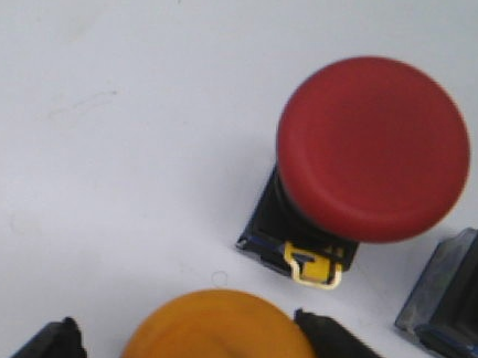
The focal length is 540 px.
What depth would a depth sensor at the camera report for the red button at (373, 146)? Answer: ~4.2 inches
Do you know how wide the red button at (373, 146) is? Answer: ~1.5 inches
